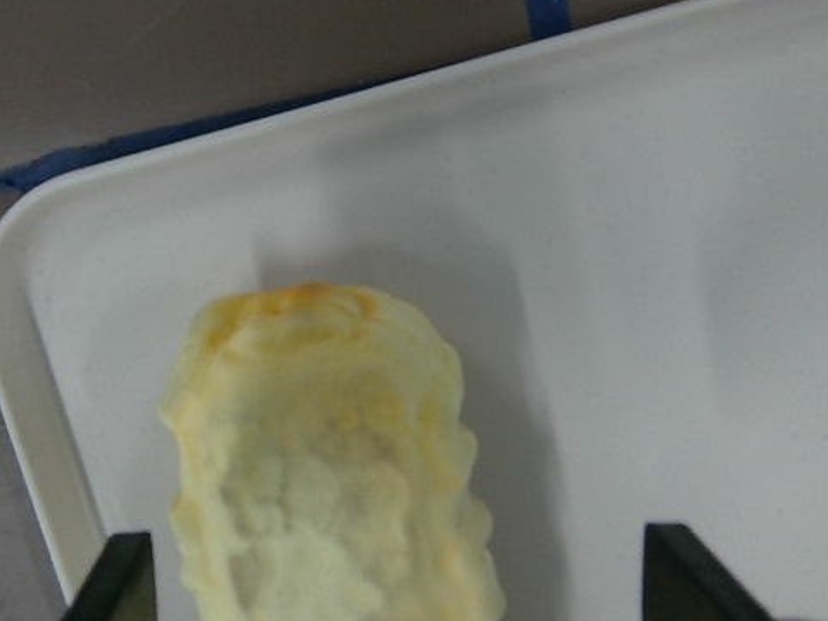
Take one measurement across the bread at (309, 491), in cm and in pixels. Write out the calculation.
Real size ≈ 6.5 cm
Endpoints: (172, 513), (471, 466)
Apparent size = √((471 − 172)² + (513 − 466)²) = 303 px
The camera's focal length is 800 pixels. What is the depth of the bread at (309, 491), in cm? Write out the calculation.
Depth = focal length × real size / apparent size = 800 × 6.5 / 303 = 17.2 cm
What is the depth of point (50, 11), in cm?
19.8
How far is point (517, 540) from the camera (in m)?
0.21
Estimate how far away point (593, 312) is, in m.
0.20
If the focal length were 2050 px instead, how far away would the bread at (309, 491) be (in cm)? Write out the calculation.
Depth = focal length × real size / apparent size = 2050 × 6.5 / 303 = 44.0 cm
